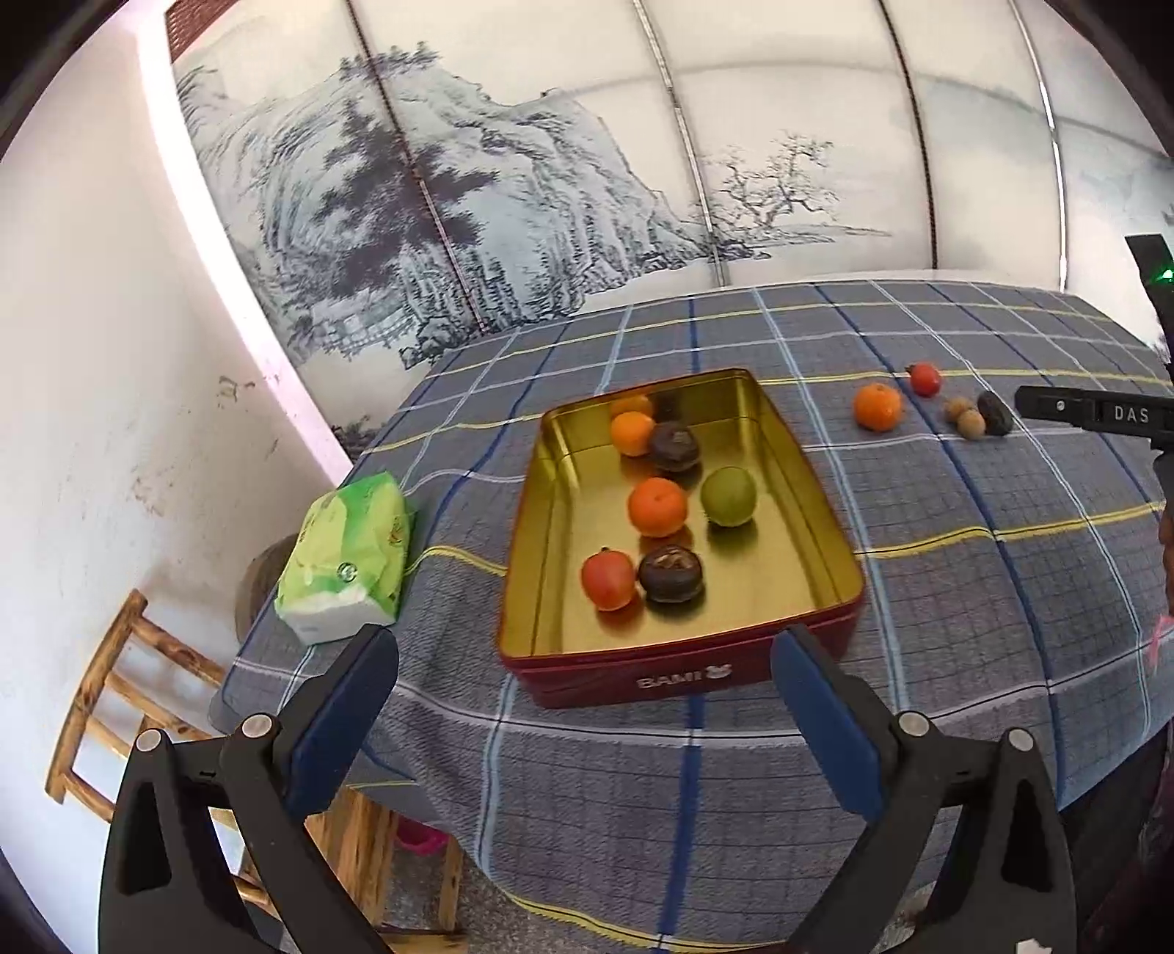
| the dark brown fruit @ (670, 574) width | 3.6 centimeters |
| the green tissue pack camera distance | 28.8 centimeters |
